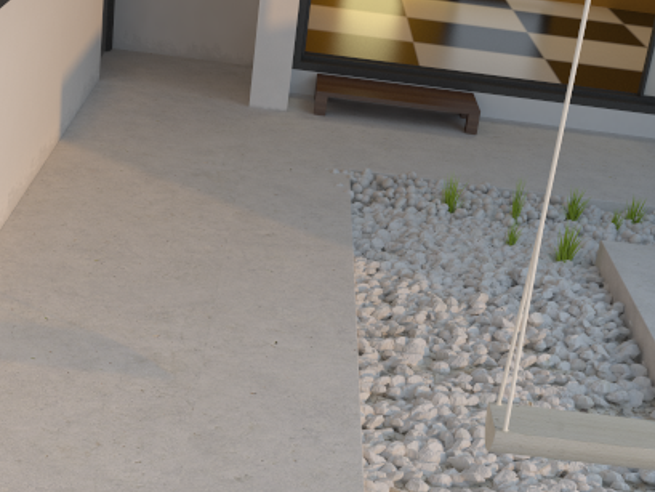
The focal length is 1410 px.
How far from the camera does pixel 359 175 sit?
17.8 feet

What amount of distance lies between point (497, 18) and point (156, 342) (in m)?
5.09

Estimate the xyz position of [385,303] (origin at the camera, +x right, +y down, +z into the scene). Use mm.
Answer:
(171, 170, 4223)

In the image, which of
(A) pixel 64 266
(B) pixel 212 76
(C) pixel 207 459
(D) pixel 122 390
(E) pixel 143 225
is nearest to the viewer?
(C) pixel 207 459

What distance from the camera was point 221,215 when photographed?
475 cm

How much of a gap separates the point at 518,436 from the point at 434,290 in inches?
74.2

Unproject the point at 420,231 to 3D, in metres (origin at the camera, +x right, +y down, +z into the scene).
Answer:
(0.32, -0.05, 4.93)

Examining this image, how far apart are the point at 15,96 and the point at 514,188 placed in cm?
201

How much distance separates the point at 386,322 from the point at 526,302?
1664 mm

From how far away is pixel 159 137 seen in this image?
5.57 meters

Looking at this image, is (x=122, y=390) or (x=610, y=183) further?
(x=610, y=183)

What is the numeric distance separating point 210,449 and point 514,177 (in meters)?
2.82

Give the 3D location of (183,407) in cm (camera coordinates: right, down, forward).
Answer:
(-34, 38, 332)

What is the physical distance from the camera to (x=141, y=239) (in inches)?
174

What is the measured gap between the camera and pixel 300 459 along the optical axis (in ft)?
10.3

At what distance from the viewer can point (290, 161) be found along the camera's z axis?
548cm

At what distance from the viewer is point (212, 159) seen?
5.37 metres

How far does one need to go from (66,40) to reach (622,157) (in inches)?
94.2

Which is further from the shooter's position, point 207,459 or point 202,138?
point 202,138

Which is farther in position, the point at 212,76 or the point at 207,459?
the point at 212,76

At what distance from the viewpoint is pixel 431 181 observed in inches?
215

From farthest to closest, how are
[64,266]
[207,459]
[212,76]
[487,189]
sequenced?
[212,76] > [487,189] > [64,266] > [207,459]

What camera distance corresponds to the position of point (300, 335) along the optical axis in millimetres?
3842
